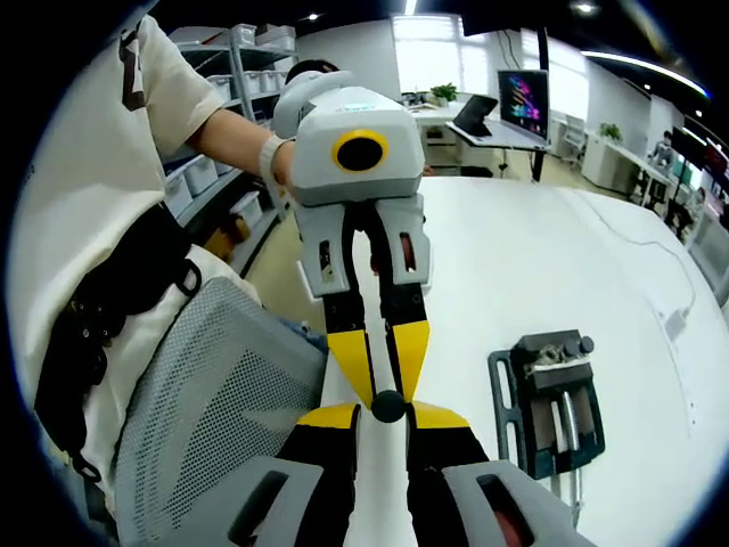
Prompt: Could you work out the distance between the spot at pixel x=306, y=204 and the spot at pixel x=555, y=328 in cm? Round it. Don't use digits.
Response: Thirty-two centimetres

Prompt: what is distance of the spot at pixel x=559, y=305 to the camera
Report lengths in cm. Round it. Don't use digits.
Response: Twenty-eight centimetres

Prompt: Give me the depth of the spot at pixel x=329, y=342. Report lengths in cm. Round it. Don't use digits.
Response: Thirteen centimetres

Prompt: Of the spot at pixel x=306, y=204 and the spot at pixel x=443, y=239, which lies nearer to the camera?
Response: The spot at pixel x=306, y=204

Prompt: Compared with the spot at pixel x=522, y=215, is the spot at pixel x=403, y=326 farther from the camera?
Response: Nope

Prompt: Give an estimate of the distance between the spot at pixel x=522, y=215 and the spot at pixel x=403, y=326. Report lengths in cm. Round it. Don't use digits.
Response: Forty-six centimetres

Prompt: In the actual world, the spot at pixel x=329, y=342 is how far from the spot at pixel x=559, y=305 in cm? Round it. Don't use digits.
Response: Thirty-three centimetres

